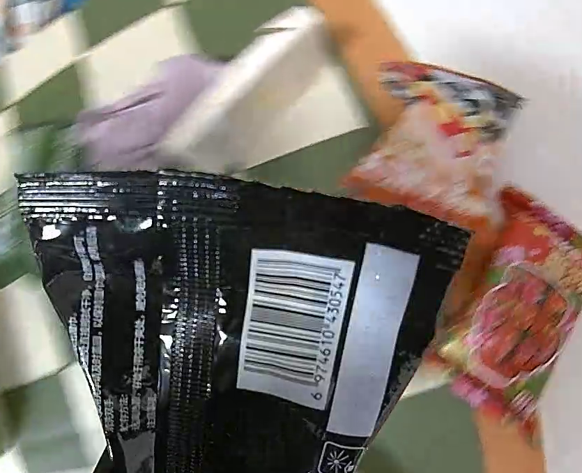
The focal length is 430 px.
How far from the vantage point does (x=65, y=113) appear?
0.854ft

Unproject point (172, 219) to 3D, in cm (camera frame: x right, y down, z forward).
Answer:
(-2.0, -0.3, 7.1)

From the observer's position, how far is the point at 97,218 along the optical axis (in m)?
0.071

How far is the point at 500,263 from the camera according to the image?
0.173 m

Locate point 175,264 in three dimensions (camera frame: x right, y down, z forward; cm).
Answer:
(-2.0, 0.5, 7.3)

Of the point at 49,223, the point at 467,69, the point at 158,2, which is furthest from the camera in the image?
the point at 158,2

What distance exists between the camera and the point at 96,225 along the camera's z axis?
7.1 cm

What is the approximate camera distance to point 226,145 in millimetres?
203

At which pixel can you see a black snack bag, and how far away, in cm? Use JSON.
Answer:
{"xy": [239, 353], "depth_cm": 7.6}

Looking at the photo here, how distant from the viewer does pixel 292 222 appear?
0.072 metres

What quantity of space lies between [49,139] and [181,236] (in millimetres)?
231

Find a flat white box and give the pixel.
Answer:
(260, 88)

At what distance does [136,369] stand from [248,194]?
0.040 metres

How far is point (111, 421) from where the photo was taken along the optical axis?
0.079 metres

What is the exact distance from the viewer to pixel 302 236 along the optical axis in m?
0.072

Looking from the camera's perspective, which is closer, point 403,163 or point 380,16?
point 403,163

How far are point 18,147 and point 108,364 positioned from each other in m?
0.263

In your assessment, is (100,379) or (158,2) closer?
(100,379)
